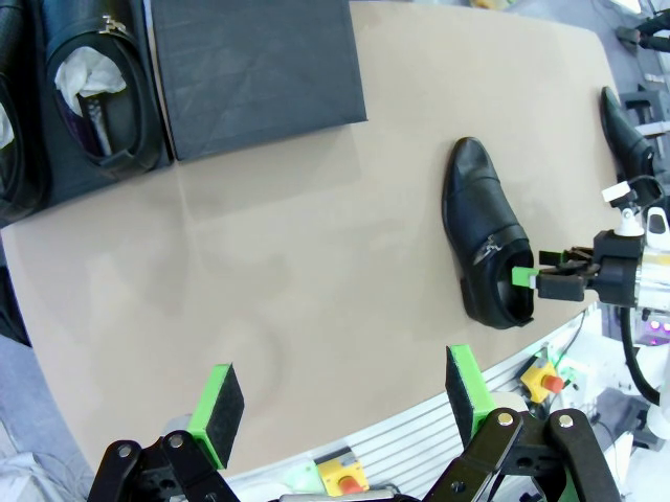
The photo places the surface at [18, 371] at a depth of 1033 mm.
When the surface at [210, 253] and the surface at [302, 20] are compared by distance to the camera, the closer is the surface at [302, 20].
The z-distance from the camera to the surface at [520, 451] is 85 mm.
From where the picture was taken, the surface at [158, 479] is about 87 mm away.
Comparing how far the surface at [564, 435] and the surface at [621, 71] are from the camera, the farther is the surface at [621, 71].
